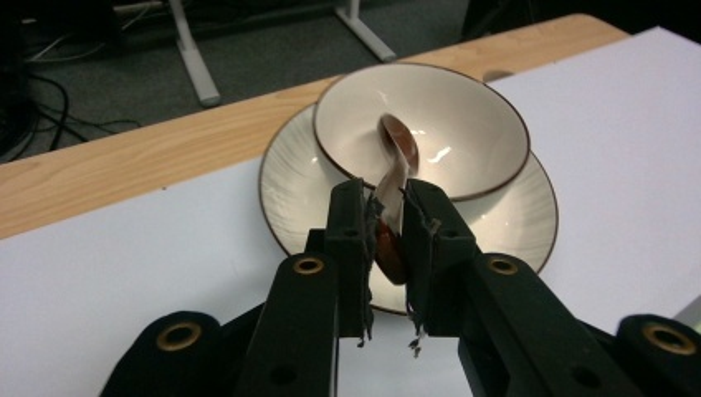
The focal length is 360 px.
Prompt: please estimate depth for the spot at pixel x=185, y=98
In cm, please. Round it.
Response: I'd say 129 cm.

Prompt: please estimate depth for the spot at pixel x=176, y=80
In cm, please. Round it.
Response: I'd say 135 cm.

Prompt: please estimate depth for the spot at pixel x=475, y=91
In cm, please. Round it.
Response: I'd say 22 cm.

